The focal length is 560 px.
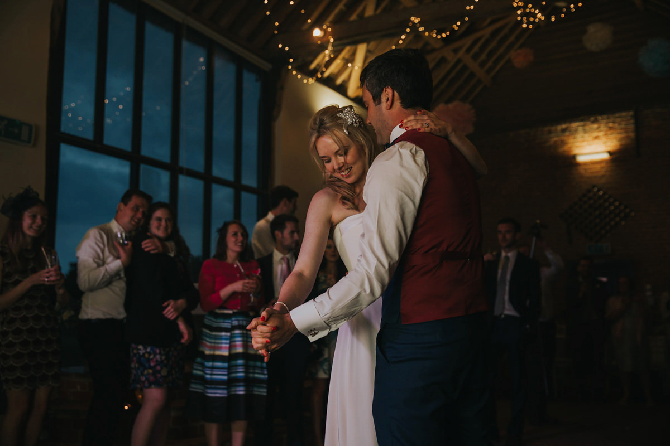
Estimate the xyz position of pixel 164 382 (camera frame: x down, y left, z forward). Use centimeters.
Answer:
(88, 94, 306)

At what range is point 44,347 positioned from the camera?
322cm

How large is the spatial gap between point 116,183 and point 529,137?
771 cm

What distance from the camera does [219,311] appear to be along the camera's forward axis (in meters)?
3.41

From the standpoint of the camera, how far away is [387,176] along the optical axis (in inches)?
49.6

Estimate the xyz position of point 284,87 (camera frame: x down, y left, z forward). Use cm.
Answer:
(-191, 71, 780)

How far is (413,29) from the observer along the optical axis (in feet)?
21.9

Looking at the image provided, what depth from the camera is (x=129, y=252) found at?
3299mm

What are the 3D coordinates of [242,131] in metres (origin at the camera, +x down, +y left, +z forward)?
(-1.21, 1.24, 7.38)

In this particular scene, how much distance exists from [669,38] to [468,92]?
3.34 metres

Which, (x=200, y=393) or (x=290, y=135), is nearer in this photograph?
(x=200, y=393)

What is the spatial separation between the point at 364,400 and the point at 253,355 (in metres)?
1.92

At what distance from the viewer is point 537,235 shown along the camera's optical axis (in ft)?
17.8

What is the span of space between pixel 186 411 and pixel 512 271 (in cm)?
276

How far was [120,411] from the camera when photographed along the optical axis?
3.29 m

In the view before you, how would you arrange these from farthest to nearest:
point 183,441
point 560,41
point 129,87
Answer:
point 560,41 > point 129,87 > point 183,441

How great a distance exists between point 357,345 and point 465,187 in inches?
24.7

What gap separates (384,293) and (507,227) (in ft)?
11.9

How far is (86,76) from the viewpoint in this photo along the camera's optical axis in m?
5.05

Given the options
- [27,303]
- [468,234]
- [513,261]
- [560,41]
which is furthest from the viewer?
[560,41]

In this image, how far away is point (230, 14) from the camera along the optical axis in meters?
6.75

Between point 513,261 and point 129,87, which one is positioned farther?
point 129,87

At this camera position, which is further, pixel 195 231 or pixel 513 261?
pixel 195 231
